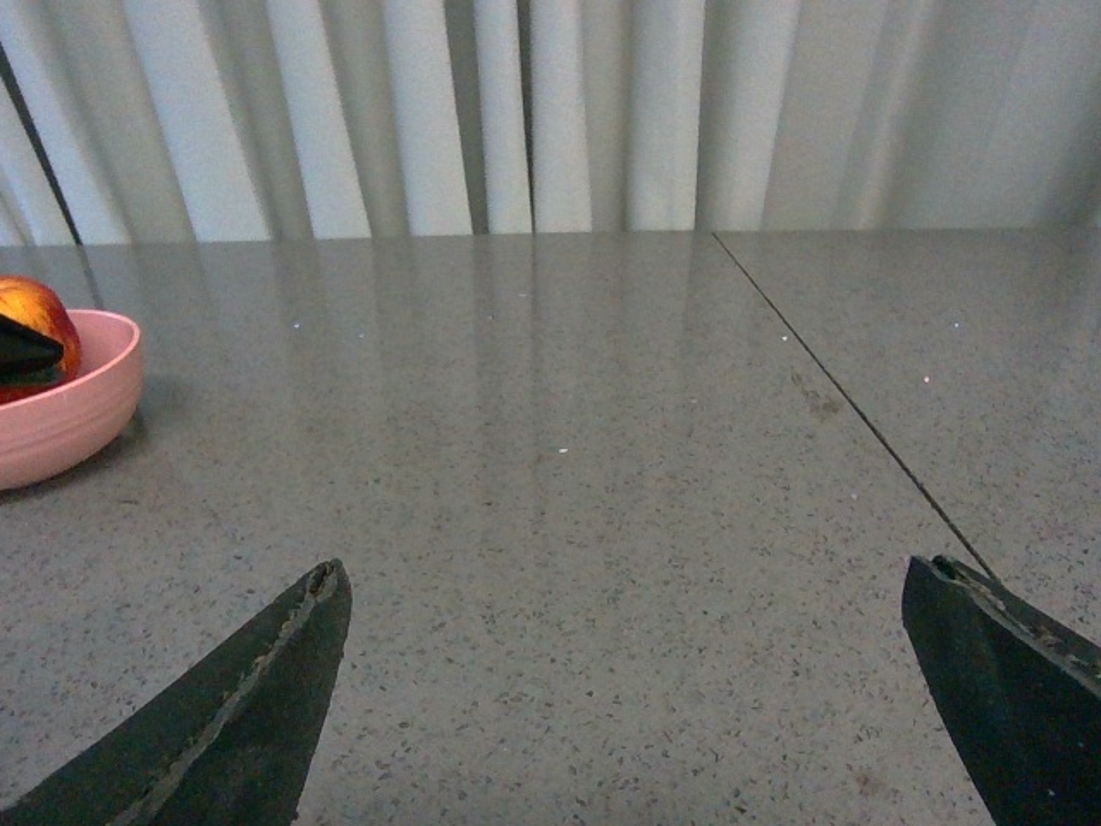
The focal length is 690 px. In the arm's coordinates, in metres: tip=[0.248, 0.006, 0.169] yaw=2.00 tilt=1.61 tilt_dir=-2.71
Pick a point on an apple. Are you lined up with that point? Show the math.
Apple: pixel (28, 302)
Where the gripper would land if lowered straight down: below the image
Gap right in the image ~ -0.278 m
Gap up in the image ~ 0.256 m
Image right, in the arm's axes = (cos(yaw), sin(yaw)) = (cos(2.00), sin(2.00)) = (-0.416, 0.909)
Image up, in the arm's axes = (-sin(yaw), cos(yaw)) = (-0.909, -0.416)
Move = gap right * image right + gap up * image up = -0.278 * (-0.416, 0.909) + 0.256 * (-0.909, -0.416) = (-0.117, -0.359) m
Target = tip + move = (0.248, 0.006) + (-0.117, -0.359) = (0.131, -0.353) m
Length of the move = sqrt((-0.117)**2 + (-0.359)**2) = 0.378 m
Lined up (within 0.02 m)? 0.378 >= 0.02, so no
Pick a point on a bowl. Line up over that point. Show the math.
Bowl: pixel (55, 429)
Where the gripper would land if lowered straight down: below the image
Gap right in the image ~ -0.234 m
Gap up in the image ~ 0.188 m
Image right, in the arm's axes = (cos(yaw), sin(yaw)) = (cos(2.00), sin(2.00)) = (-0.416, 0.909)
Image up, in the arm's axes = (-sin(yaw), cos(yaw)) = (-0.909, -0.416)
Move = gap right * image right + gap up * image up = -0.234 * (-0.416, 0.909) + 0.188 * (-0.909, -0.416) = (-0.074, -0.291) m
Target = tip + move = (0.248, 0.006) + (-0.074, -0.291) = (0.174, -0.285) m
Length of the move = sqrt((-0.074)**2 + (-0.291)**2) = 0.300 m
Lined up before the move (within 0.02 m)? 0.300 >= 0.02, so no
